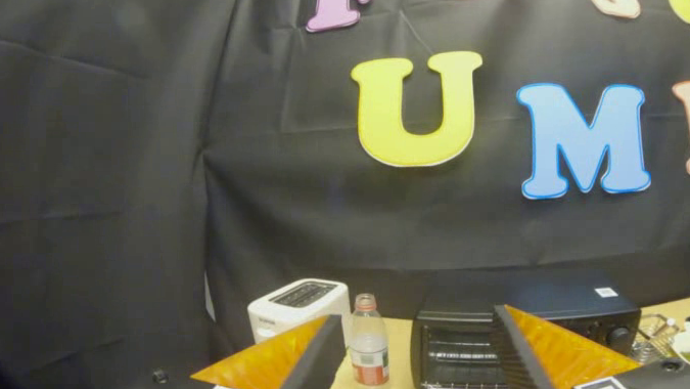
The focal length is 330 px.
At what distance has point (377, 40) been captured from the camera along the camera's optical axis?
84.6cm

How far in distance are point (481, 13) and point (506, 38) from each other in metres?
0.118

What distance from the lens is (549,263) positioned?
2.199 feet

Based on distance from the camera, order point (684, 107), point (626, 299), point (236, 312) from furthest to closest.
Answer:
point (236, 312) > point (684, 107) > point (626, 299)

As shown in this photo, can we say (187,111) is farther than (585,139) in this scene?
Yes

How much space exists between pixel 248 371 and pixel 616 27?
111.3cm

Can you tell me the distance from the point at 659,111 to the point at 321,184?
0.979 m

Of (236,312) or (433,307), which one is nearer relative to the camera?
(433,307)

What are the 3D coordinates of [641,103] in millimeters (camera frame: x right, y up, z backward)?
(766, 261, -562)

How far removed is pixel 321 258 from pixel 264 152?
386 mm

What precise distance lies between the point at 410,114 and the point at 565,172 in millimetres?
435

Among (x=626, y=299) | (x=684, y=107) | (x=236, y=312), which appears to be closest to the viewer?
(x=626, y=299)

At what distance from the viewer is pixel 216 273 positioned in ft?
3.409

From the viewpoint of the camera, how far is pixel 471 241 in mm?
748

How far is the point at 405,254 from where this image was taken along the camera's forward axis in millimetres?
811

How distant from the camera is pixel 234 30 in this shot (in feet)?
3.437

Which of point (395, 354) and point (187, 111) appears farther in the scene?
point (187, 111)

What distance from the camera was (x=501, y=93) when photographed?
72.0cm

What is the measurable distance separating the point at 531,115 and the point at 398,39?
0.442 meters

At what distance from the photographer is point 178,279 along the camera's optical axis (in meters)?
0.837

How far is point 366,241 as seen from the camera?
849mm

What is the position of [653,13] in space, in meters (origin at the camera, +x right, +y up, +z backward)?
(0.923, 0.631, -0.503)

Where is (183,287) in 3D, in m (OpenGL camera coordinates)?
(-0.486, -0.310, -0.849)
